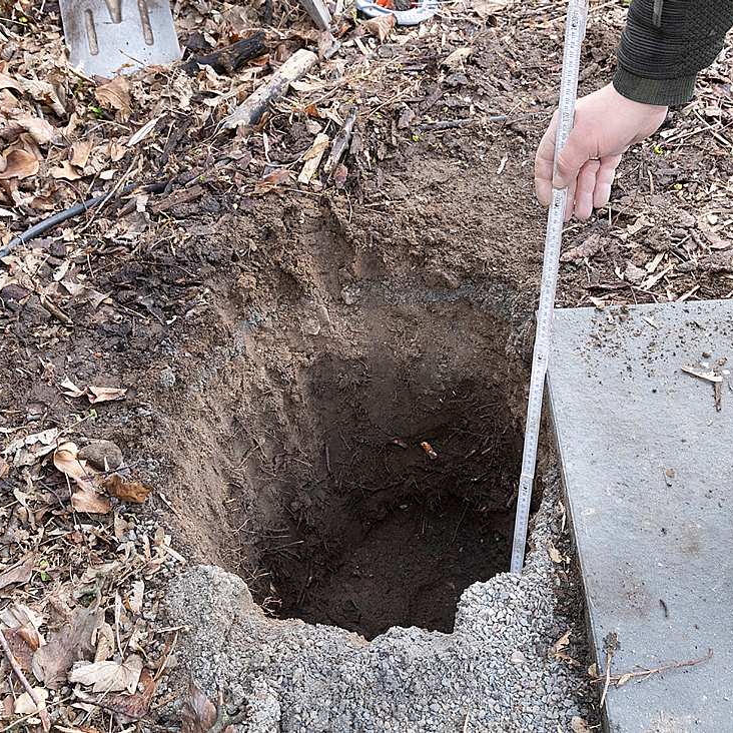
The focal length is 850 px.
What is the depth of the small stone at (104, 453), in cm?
233.8
